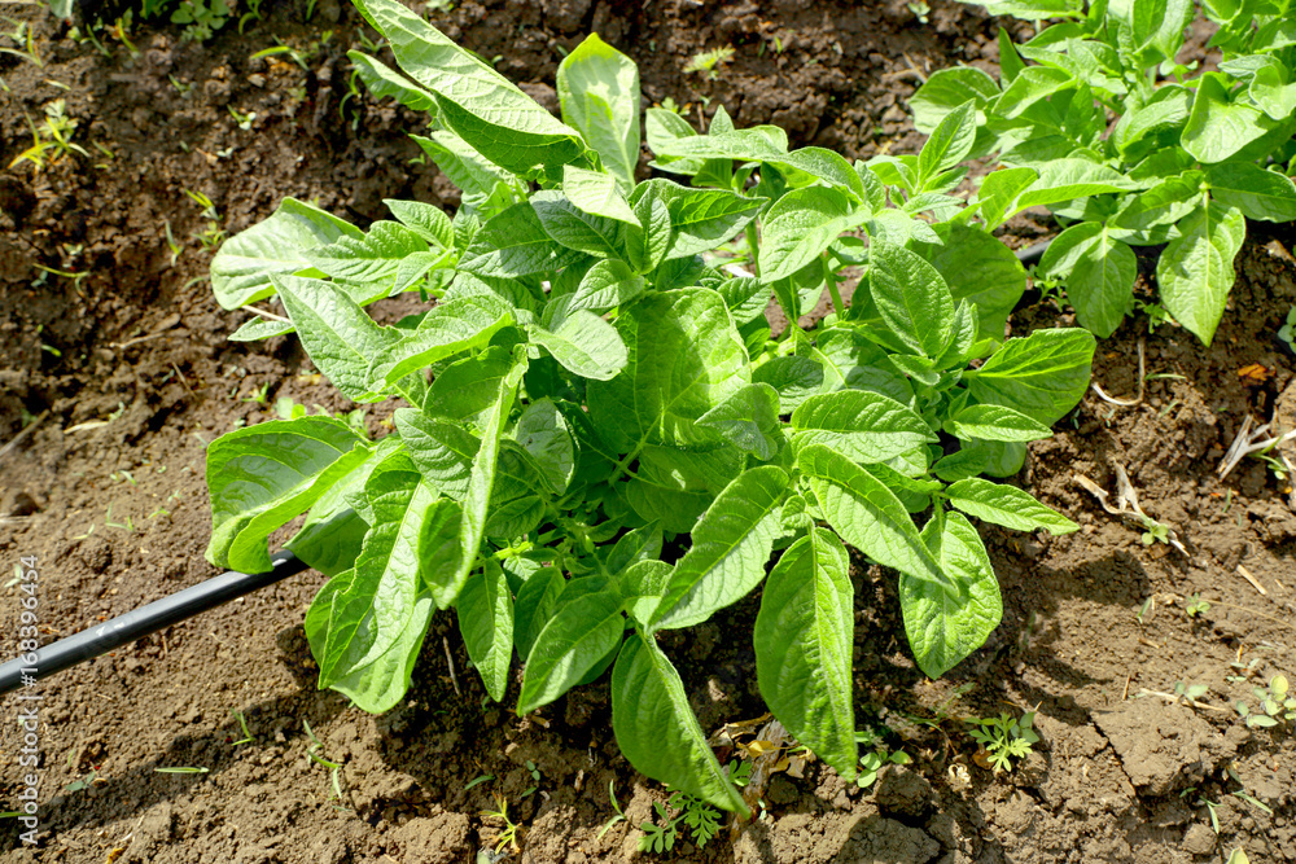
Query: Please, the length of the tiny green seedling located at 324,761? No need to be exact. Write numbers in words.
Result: Four centimetres.
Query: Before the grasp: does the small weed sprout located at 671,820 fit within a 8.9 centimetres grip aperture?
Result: Yes.
